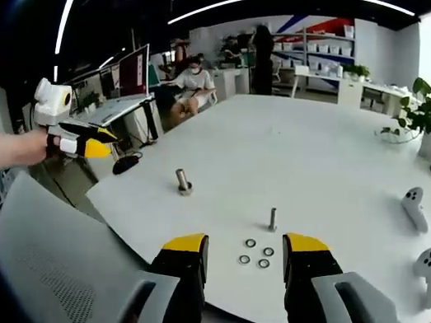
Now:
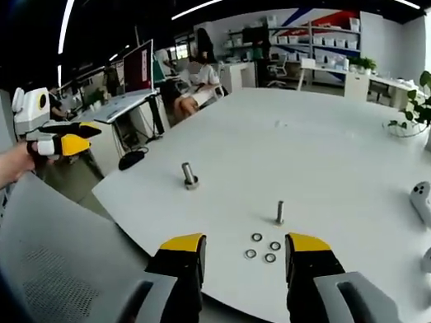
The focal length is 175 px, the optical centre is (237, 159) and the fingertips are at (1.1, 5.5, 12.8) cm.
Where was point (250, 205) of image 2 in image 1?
[243, 211]
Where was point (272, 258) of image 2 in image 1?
[266, 264]
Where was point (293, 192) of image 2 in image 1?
[286, 198]
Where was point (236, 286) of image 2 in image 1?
[231, 291]
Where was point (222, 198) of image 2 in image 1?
[216, 204]
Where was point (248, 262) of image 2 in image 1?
[242, 268]
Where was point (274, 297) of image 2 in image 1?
[268, 301]
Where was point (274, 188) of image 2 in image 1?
[267, 194]
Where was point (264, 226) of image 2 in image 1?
[258, 232]
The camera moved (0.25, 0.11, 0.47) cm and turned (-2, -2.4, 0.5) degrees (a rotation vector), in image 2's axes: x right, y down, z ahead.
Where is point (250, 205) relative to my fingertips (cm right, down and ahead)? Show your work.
Same point in image 1: (243, 211)
Lens distortion: small
Corrected for the turn = (243, 211) rotated by (2, 2.4, -0.5) degrees = (251, 204)
Shift in x = 251 − 250 = 1 px, too small to triangulate
Depth by eye ≈ 35.1 cm
Right of the camera ≈ 2.6 cm
Down from the camera ≈ 9.6 cm
From the fingertips = (right, down, depth) − fingertips = (2.6, 9.6, 35.1) − (1.1, 5.5, 12.8) = (1.5, 4.1, 22.3) cm
Would closing now pinch that exact spot? no
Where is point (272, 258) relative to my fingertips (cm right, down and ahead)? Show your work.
Same point in image 1: (266, 264)
Lens distortion: too large to triangulate
Depth by eye ≈ 24.8 cm
Right of the camera ≈ 5.7 cm
Down from the camera ≈ 16.3 cm
From the fingertips = (right, down, depth) − fingertips = (5.7, 16.3, 24.8) − (1.1, 5.5, 12.8) = (4.6, 10.8, 12.0) cm
Would closing now pinch that exact spot? no
